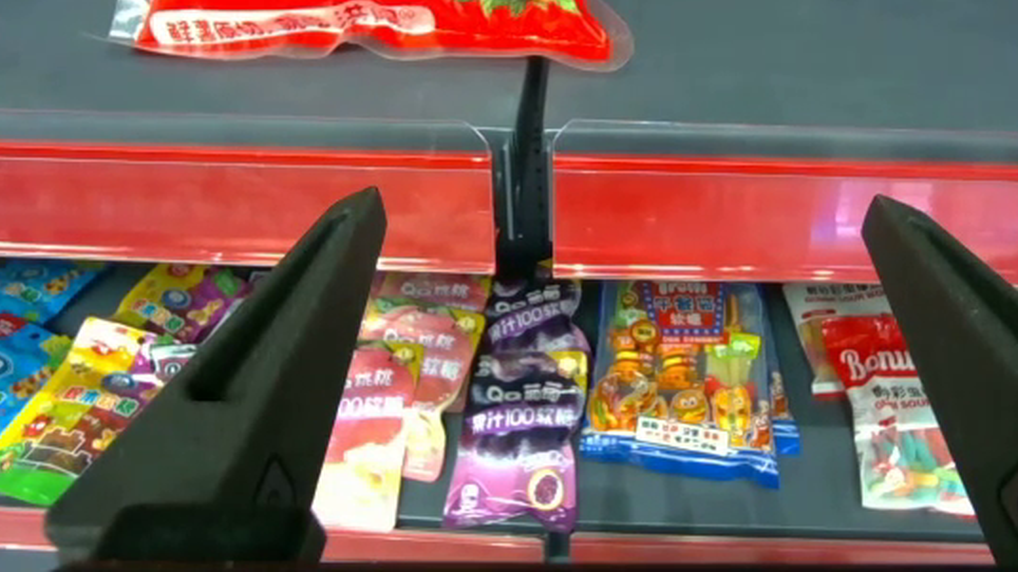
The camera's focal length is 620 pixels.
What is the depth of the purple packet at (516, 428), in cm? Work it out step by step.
Physical size ≈ 15.3 cm
Edge pixels: (509, 517), (523, 352)
Size in the image = √((523 − 509)² + (517 − 352)²) = 166 px
Depth = focal length × physical size / size in the image = 620 × 15.3 / 166 = 57.1 cm
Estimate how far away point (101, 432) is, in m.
0.575
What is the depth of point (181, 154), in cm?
21.3
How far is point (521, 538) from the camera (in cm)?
52.8
